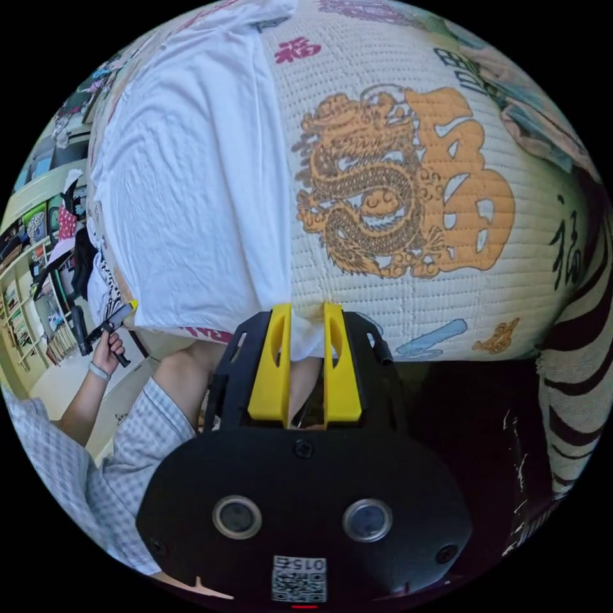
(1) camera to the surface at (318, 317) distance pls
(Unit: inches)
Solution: About 7.1 inches
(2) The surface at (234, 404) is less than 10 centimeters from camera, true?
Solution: Yes
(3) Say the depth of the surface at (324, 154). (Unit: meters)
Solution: About 0.109 meters
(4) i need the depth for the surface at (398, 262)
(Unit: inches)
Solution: About 5.2 inches
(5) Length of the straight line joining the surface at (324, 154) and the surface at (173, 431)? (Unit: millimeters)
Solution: About 497 millimeters
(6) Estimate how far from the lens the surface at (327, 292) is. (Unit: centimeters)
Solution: About 16.6 centimeters
